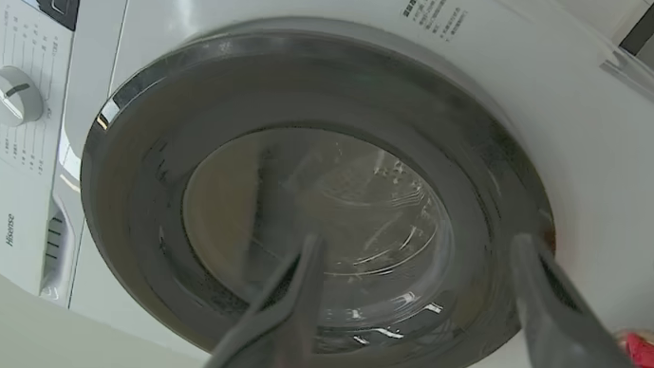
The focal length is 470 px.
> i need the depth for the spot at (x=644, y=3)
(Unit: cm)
About 84.7 cm
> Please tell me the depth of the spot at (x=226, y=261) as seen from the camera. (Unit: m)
About 0.594 m
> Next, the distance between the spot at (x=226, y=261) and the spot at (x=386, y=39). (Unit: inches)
About 13.5 in
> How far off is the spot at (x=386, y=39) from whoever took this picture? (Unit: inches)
About 14.9 in
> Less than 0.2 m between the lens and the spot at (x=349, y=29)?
No
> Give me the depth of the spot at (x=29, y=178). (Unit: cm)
About 56.6 cm
